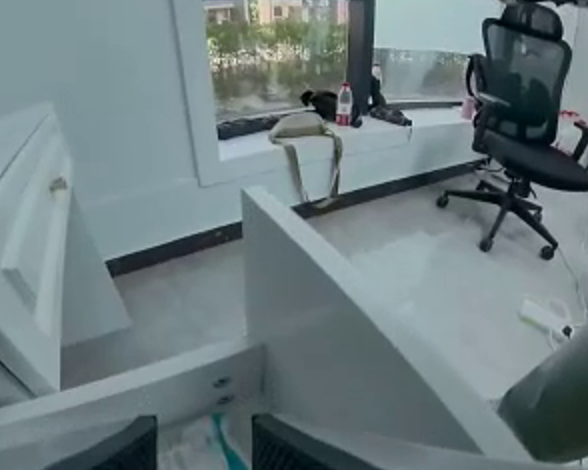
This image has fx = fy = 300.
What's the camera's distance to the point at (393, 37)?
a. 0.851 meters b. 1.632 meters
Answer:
b
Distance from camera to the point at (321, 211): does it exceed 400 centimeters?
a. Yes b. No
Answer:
b
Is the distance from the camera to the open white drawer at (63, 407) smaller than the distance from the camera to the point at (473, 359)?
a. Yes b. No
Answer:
a
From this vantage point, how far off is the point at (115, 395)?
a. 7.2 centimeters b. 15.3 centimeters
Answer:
b
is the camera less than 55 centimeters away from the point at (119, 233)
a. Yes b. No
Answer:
b
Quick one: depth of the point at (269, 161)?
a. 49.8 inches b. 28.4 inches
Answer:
a
